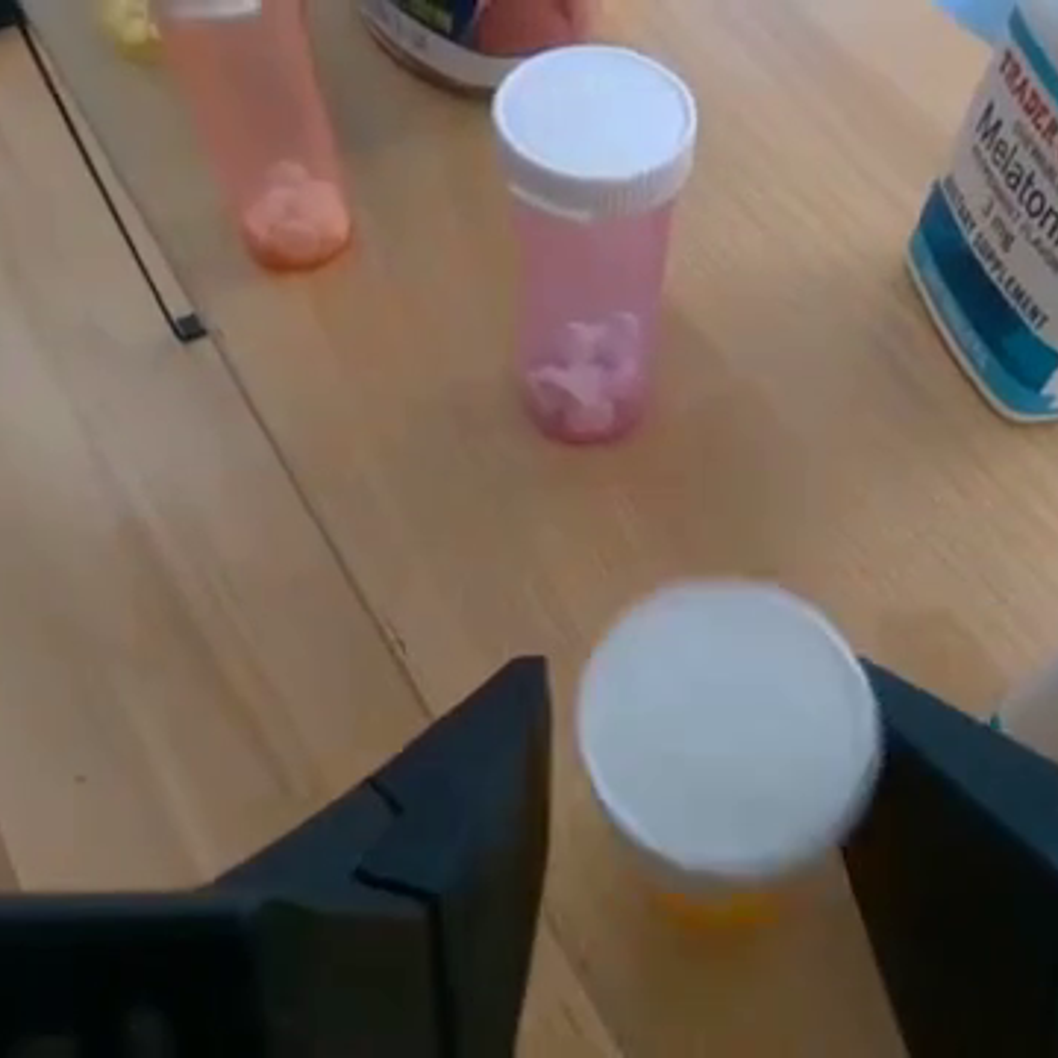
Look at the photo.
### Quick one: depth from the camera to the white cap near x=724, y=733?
83 millimeters

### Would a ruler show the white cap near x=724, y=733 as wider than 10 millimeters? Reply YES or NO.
YES

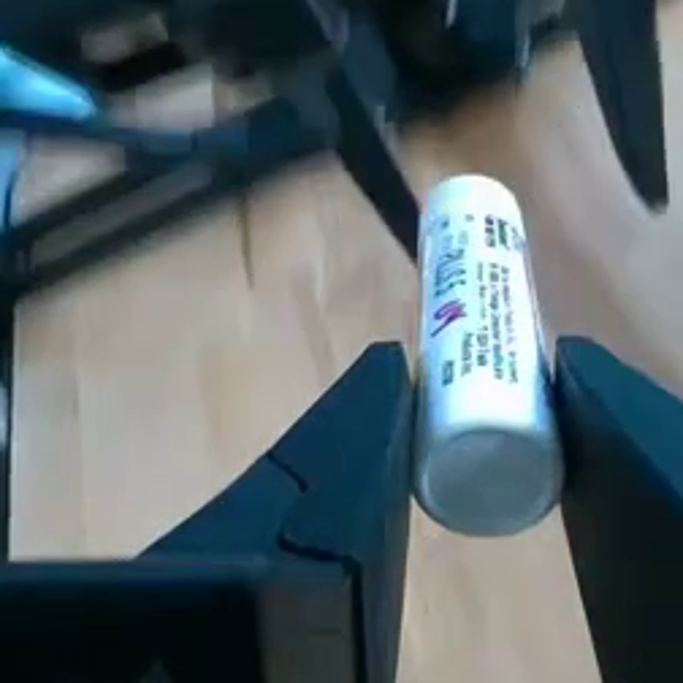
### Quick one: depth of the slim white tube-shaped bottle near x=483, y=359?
98 millimeters

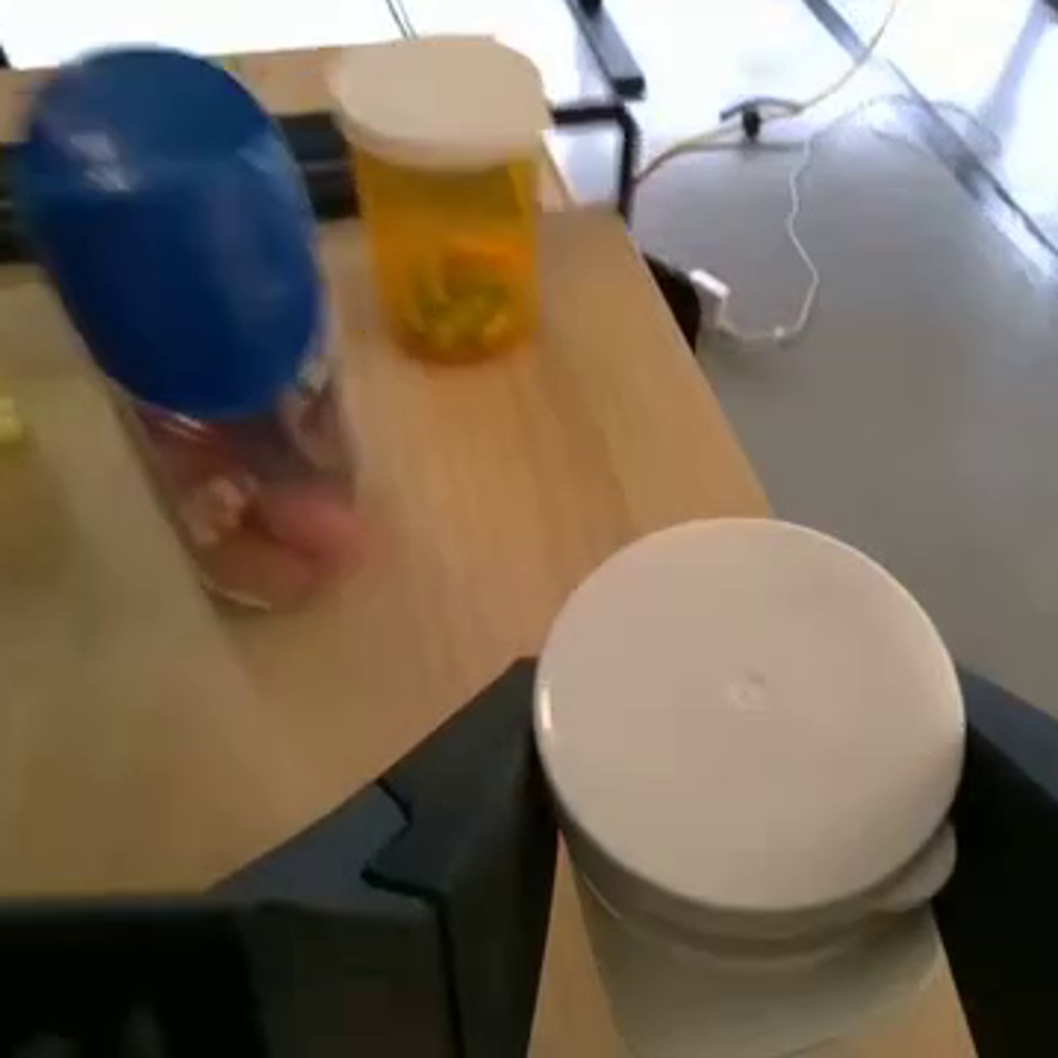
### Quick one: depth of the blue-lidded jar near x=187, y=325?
138 millimeters

